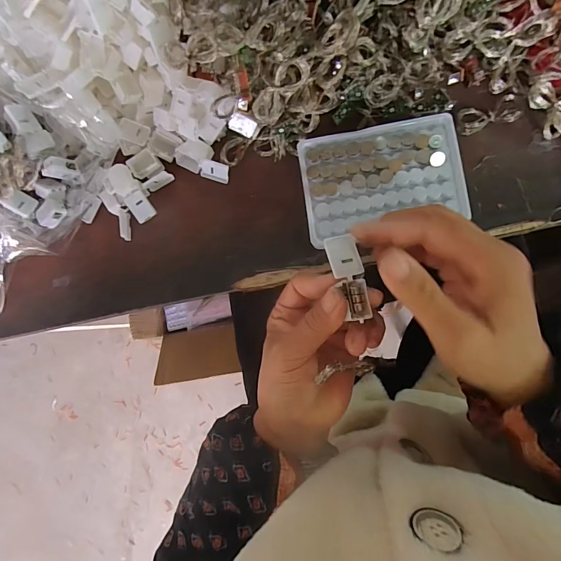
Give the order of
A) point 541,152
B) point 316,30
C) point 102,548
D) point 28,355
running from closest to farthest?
point 316,30 → point 541,152 → point 102,548 → point 28,355

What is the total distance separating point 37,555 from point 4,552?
0.129 m

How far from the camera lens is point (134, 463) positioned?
1.035 meters

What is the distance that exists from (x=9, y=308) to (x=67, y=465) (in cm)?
99.1

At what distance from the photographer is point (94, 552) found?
41.00 inches

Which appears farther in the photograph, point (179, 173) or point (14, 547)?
point (14, 547)

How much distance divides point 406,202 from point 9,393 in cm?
134.3

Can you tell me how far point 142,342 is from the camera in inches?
43.11

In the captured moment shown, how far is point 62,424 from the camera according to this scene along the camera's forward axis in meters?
1.089

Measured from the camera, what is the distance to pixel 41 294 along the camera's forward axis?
1.178 feet

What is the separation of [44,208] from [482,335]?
1.263ft

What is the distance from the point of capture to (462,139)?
31.8 cm

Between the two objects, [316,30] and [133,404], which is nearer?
[316,30]

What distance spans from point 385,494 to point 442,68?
0.319m

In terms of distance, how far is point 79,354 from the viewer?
111.5 centimetres

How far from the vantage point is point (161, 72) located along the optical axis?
306 mm

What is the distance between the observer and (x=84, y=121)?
311 mm

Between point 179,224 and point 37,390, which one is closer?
point 179,224

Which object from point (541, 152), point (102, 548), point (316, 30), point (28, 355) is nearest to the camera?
point (316, 30)

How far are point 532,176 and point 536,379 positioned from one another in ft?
0.654

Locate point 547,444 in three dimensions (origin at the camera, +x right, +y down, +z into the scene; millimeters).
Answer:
(149, 92, 197)

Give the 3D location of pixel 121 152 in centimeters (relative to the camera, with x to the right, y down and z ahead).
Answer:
(-15.3, -12.3, 34.0)

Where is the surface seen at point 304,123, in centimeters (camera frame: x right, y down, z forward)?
(2.3, -14.8, 33.3)
